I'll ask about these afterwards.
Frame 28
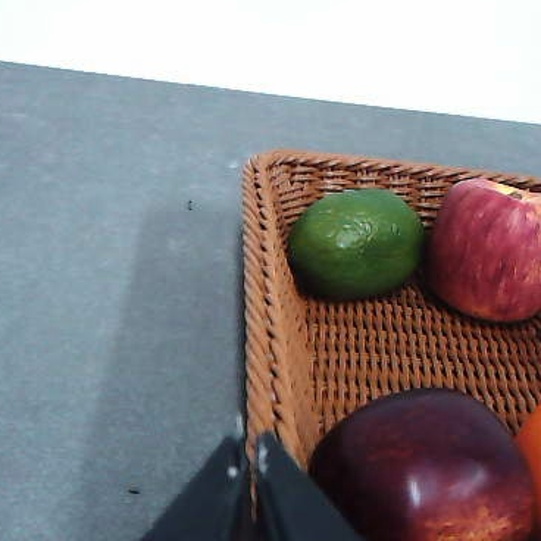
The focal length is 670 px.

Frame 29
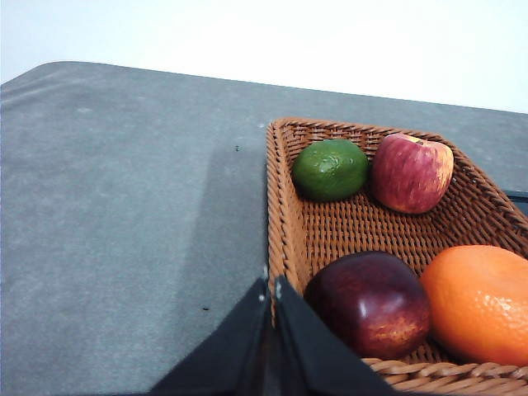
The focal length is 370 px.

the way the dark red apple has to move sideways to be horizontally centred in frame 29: left.
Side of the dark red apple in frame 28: right.
